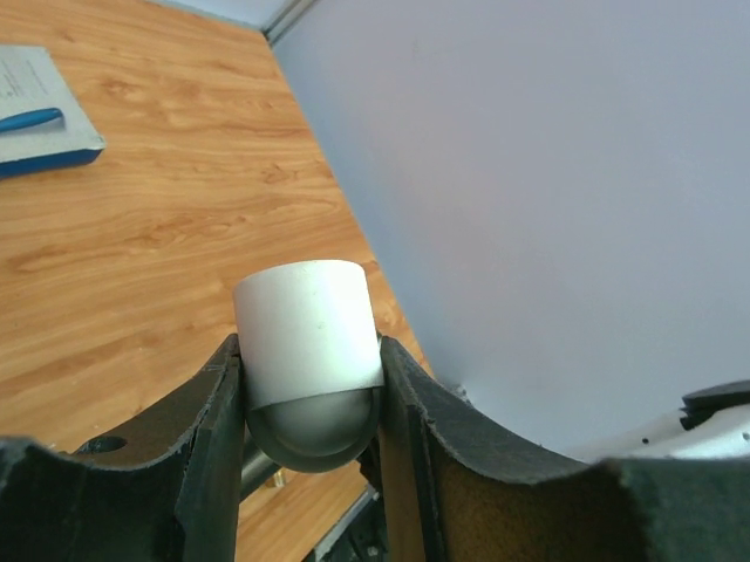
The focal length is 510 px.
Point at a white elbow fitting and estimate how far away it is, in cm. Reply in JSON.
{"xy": [313, 374], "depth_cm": 11.1}
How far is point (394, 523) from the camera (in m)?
0.106
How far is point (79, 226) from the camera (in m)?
0.473
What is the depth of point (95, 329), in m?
0.445
